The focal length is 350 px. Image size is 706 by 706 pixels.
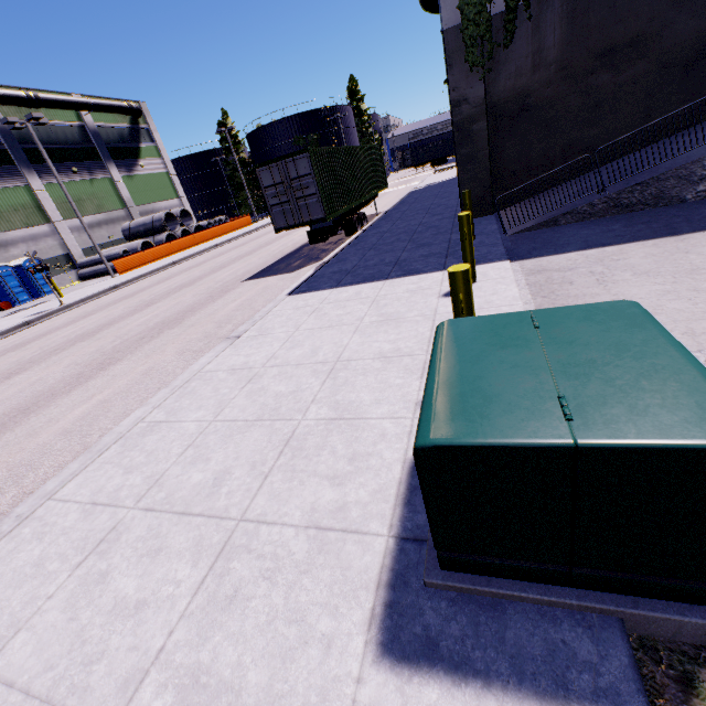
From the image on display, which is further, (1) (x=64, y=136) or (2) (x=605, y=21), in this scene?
(1) (x=64, y=136)

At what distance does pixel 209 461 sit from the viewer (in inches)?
144

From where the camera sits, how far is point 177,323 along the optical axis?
33.3 feet

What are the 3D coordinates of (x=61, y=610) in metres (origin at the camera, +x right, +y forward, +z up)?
(-2.11, 2.55, -1.86)

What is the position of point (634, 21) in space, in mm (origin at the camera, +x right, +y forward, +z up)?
(6974, 8734, 8202)

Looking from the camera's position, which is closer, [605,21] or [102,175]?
[605,21]

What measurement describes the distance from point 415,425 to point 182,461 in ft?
8.18

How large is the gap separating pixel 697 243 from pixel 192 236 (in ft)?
114

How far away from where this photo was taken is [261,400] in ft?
14.7

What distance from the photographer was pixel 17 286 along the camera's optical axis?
25953mm

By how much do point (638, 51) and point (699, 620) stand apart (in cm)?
1286

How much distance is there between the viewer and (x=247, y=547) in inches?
103

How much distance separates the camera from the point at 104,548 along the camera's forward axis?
297cm

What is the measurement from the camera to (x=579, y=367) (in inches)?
71.0

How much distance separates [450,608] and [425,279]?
603 centimetres

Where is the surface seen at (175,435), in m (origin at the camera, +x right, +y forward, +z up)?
(-2.15, 4.28, -1.00)

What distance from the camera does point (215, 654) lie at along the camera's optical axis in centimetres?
204

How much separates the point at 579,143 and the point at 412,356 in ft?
33.2

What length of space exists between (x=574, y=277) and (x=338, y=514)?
516cm

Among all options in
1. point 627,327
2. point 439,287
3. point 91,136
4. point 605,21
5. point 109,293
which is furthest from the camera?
point 91,136

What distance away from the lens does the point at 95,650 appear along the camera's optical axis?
2236 millimetres

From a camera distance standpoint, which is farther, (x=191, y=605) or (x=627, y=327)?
(x=191, y=605)

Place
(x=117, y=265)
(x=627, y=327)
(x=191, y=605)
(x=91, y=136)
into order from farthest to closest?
(x=91, y=136)
(x=117, y=265)
(x=191, y=605)
(x=627, y=327)
